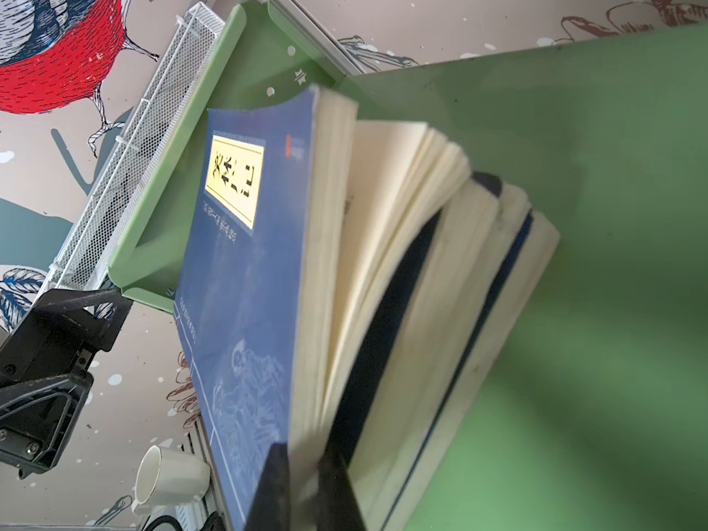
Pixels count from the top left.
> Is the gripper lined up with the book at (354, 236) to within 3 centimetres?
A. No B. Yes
A. No
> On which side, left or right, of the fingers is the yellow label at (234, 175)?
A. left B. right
A. left
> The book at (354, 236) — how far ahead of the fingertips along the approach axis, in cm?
1.2 centimetres
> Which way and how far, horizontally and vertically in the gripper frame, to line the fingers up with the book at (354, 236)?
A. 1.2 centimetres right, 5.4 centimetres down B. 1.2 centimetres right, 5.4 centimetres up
B. 1.2 centimetres right, 5.4 centimetres up
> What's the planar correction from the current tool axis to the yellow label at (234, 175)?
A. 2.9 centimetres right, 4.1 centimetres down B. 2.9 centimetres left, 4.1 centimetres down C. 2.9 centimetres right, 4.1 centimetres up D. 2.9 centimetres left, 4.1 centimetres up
D. 2.9 centimetres left, 4.1 centimetres up
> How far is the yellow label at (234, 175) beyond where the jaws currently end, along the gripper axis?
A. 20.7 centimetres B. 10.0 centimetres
B. 10.0 centimetres
